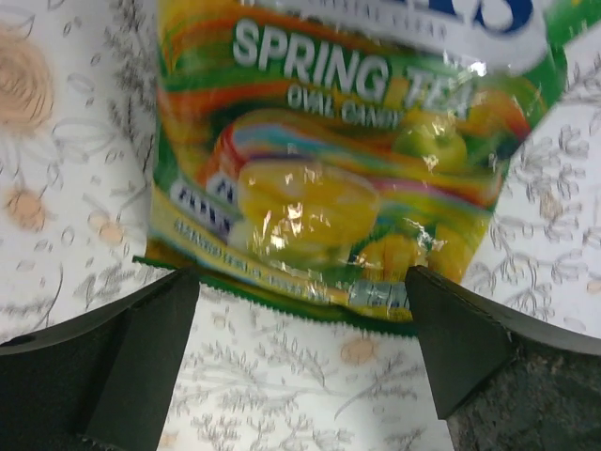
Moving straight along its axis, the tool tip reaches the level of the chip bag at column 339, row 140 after 1.2 centimetres.
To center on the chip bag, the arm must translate right.
